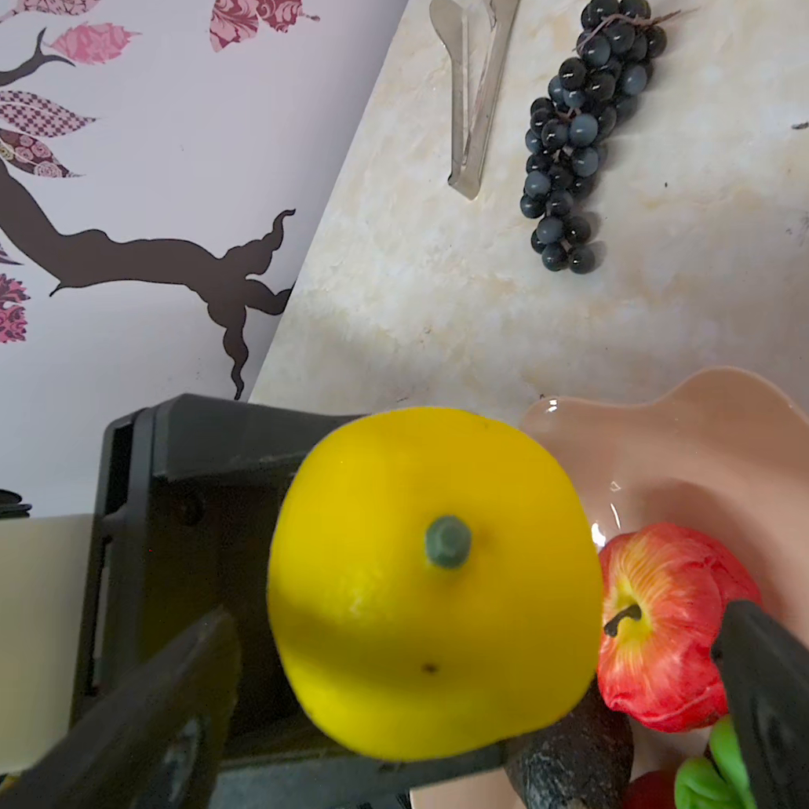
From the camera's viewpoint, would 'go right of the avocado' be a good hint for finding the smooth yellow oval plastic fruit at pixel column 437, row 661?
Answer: No.
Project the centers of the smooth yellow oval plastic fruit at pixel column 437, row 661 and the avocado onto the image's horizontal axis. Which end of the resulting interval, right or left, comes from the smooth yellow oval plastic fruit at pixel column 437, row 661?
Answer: Left.
